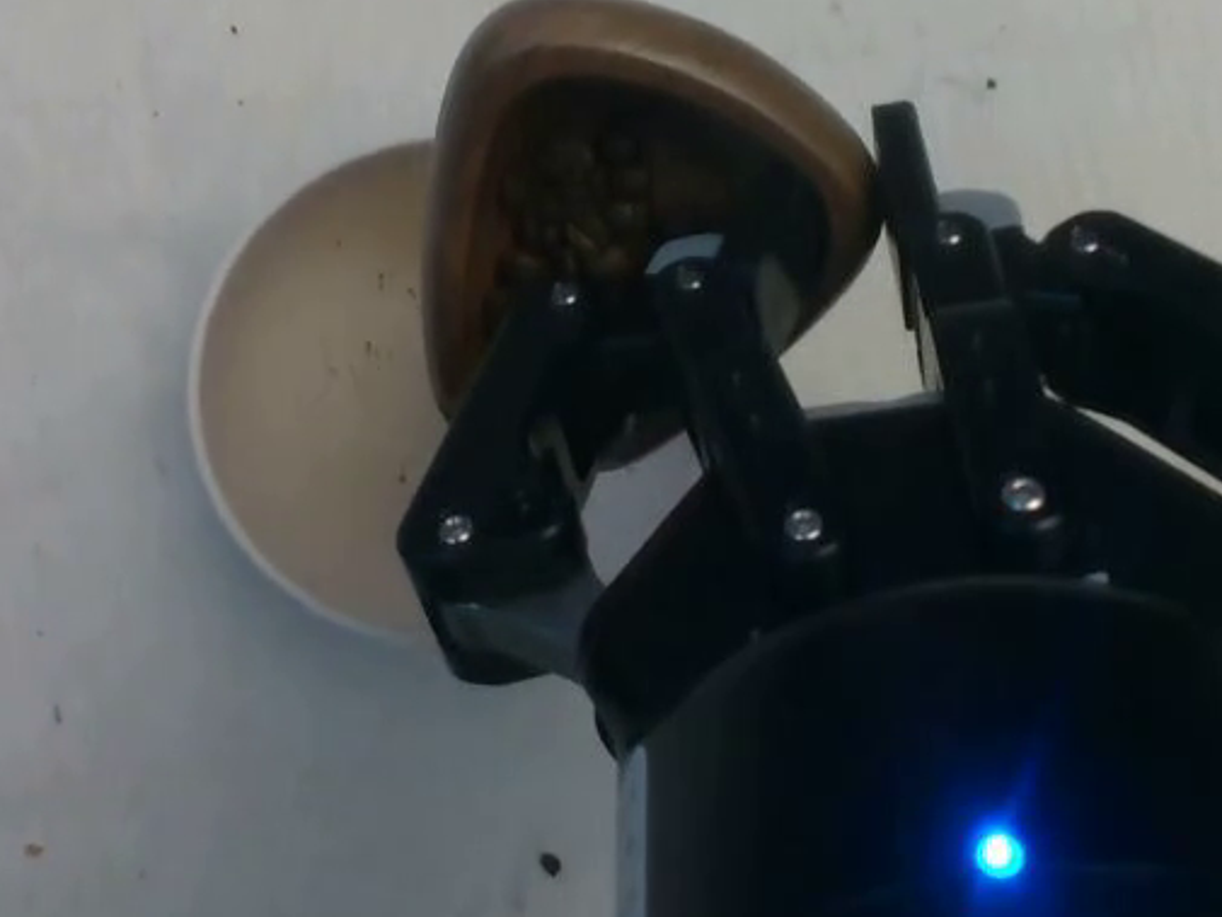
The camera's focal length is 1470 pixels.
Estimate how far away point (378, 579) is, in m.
0.367
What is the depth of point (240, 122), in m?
0.378
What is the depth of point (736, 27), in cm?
39.0
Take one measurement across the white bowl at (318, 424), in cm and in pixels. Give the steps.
Physical size ≈ 9.8 cm
Edges: (304, 190), (327, 618)
Size in pixels = √((327 − 304)² + (618 − 190)²) = 429 px
